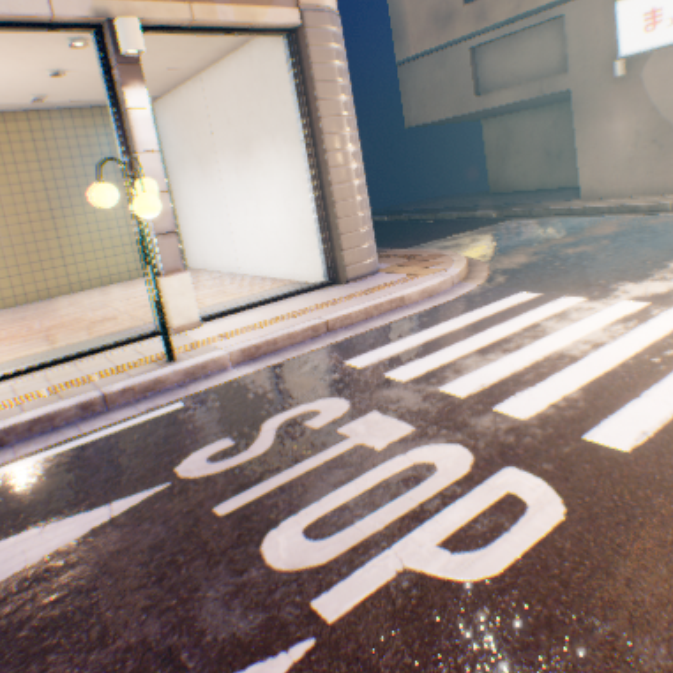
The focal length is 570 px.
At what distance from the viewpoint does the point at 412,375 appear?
5667mm

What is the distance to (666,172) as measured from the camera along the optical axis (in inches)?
548

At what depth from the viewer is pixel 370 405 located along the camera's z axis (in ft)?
17.0

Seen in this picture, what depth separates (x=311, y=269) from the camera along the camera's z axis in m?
10.3

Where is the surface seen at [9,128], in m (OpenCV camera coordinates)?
(-7.40, -4.81, 13.05)

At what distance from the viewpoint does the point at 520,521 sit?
3247mm

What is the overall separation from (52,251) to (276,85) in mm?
7585

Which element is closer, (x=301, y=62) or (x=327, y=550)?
(x=327, y=550)

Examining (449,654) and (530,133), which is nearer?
(449,654)

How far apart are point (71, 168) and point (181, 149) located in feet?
8.48

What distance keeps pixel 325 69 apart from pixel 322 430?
21.1 ft

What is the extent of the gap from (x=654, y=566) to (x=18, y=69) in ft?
36.7

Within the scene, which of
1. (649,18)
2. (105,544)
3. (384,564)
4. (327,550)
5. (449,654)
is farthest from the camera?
(649,18)

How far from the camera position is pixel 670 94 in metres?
13.2

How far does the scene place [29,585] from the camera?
3651mm

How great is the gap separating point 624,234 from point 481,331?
6327 mm

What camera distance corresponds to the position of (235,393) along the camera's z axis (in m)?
6.12

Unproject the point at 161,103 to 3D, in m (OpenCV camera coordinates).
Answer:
(-4.46, -6.04, 14.31)

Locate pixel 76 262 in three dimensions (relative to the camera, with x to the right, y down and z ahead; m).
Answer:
(-6.29, -1.90, 14.28)

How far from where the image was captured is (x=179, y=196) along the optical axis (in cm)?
1513

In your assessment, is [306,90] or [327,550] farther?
[306,90]

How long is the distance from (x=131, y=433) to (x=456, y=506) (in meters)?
3.34

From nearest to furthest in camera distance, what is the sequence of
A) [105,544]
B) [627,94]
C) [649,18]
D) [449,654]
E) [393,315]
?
[449,654] → [105,544] → [393,315] → [649,18] → [627,94]
